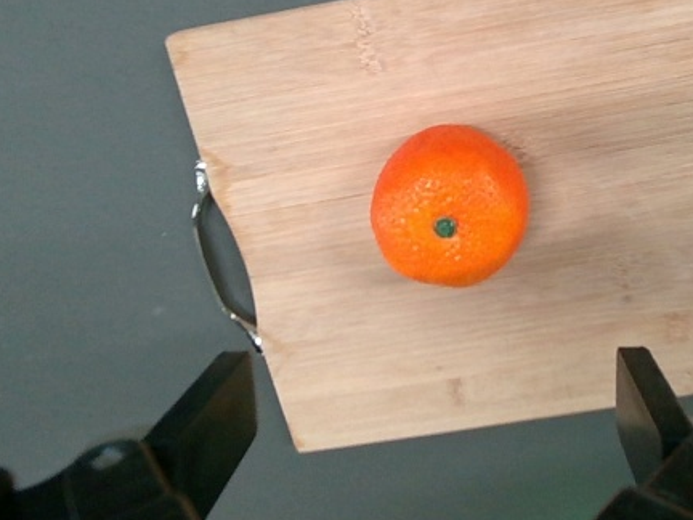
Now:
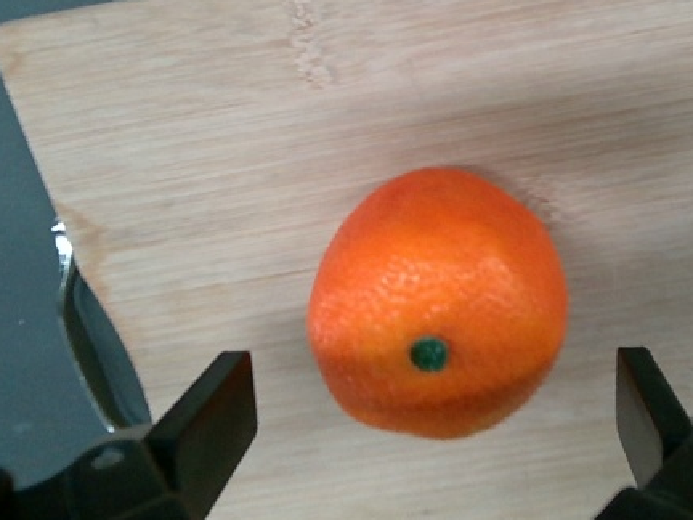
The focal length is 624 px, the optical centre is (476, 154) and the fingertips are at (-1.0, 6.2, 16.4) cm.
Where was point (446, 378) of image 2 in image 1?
[455, 241]
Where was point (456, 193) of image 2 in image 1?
[461, 135]
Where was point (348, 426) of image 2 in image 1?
[387, 301]
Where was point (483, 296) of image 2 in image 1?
[476, 192]
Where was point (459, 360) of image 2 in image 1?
[462, 230]
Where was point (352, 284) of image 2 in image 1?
[400, 186]
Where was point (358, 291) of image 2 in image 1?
[404, 189]
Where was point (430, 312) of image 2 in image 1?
[446, 201]
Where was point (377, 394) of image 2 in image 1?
[413, 251]
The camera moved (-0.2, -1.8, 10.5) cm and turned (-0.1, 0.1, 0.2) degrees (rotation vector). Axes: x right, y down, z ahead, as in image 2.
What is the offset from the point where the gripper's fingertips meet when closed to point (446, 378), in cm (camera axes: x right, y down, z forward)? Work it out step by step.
Same point in image 1: (455, 241)
Lens distortion: small
Corrected for the turn = (455, 241) rotated by (0.1, -0.1, -0.2) degrees = (454, 240)
Disparity in y = 240 − 378 = -138 px
Pixels from centre = 240 − 154 = 86 px
Depth = (focal length × move down − pixels from centre × move ahead) ÷ disparity = (624 × (-1.8) − 86 × 10.5) ÷ (-138) = (-1123.2 − 903) ÷ (-138) = -2026.2 ÷ (-138) = 14.7 cm
Right of the camera = (x − centre x) × depth ÷ focal length = (446 − 476) × 14.7 ÷ 624 = -0.7 cm
Down from the camera = (y − centre y) × depth ÷ focal length = (378 − 154) × 14.7 ÷ 624 = 5.3 cm
Offset = (right, down, depth) − fingertips = (-0.7, 5.3, 14.7) − (-1.0, 6.2, 16.4) = (0.3, -0.9, -1.7) cm
Between the fingers? maybe
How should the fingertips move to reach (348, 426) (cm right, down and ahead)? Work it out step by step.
Same point in image 1: (387, 301)
Lens distortion: small
Corrected for the turn = (387, 301) rotated by (0.1, -0.1, -0.2) degrees = (386, 300)
Disparity in y = 300 − 426 = -126 px
Pixels from centre = 300 − 154 = 146 px
Depth = (focal length × move down − pixels from centre × move ahead) ÷ disparity = (624 × (-1.8) − 146 × 10.5) ÷ (-126) = (-1123.2 − 1533) ÷ (-126) = -2656.2 ÷ (-126) = 21.1 cm
Right of the camera = (x − centre x) × depth ÷ focal length = (348 − 476) × 21.1 ÷ 624 = -4.3 cm
Down from the camera = (y − centre y) × depth ÷ focal length = (426 − 154) × 21.1 ÷ 624 = 9.2 cm
Offset = (right, down, depth) − fingertips = (-4.3, 9.2, 21.1) − (-1.0, 6.2, 16.4) = (-3.3, 3.0, 4.7) cm
Between the fingers? no
